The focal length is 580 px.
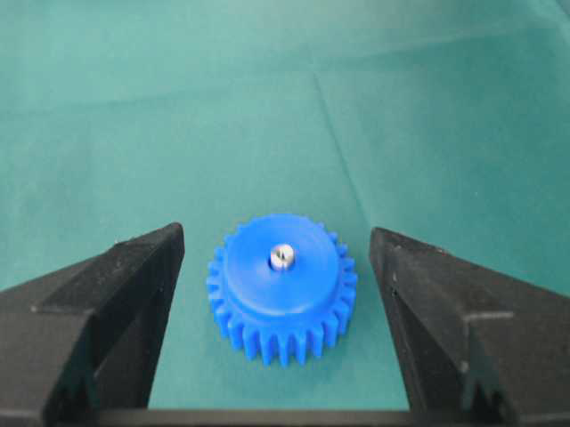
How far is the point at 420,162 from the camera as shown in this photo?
385 millimetres

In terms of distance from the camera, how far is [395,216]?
0.36 meters

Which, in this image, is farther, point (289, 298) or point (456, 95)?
point (456, 95)

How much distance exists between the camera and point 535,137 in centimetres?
39.6

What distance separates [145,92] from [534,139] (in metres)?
0.28

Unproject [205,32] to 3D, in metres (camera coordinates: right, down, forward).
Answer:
(-0.061, -0.152, 0.463)

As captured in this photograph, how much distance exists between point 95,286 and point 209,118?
31.7cm

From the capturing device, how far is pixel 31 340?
0.278 ft

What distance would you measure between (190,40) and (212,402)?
0.29m

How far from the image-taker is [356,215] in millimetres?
361

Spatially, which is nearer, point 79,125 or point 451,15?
point 79,125

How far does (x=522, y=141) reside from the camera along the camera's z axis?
39.4 centimetres

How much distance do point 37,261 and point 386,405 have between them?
0.22m

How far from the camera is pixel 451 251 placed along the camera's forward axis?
0.34 meters

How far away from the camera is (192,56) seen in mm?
447

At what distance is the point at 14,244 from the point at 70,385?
0.29 m

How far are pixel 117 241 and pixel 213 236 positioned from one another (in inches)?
2.30

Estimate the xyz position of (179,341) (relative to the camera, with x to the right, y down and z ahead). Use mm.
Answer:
(-55, 65, 315)

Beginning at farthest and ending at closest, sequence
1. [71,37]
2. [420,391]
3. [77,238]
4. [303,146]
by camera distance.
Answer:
1. [71,37]
2. [303,146]
3. [77,238]
4. [420,391]

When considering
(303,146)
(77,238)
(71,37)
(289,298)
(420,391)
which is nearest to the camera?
(420,391)

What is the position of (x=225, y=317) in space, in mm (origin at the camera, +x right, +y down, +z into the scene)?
(-28, 48, 294)

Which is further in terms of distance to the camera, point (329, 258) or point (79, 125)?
point (79, 125)

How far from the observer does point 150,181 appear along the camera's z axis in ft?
1.24
